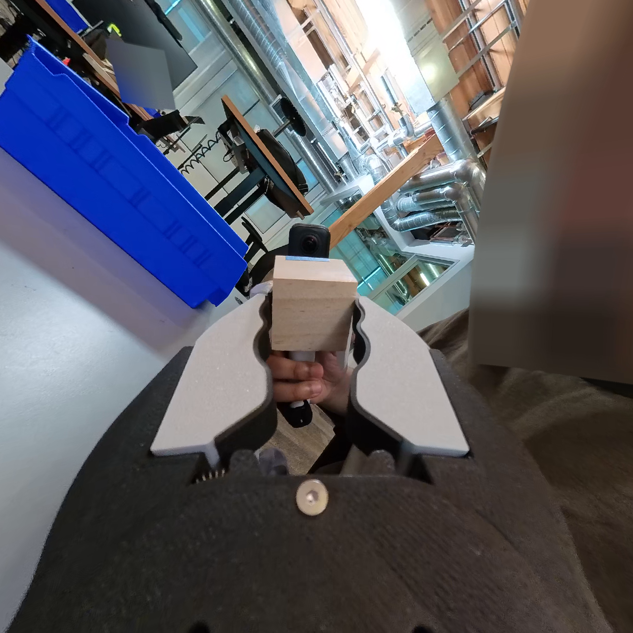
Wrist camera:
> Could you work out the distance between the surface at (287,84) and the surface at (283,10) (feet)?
3.0 ft
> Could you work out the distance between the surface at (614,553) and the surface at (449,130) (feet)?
10.0 ft
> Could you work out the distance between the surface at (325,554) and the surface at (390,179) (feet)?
10.8 ft
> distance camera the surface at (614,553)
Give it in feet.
0.4 ft
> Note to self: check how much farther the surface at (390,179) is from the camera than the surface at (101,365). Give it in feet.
8.8 ft
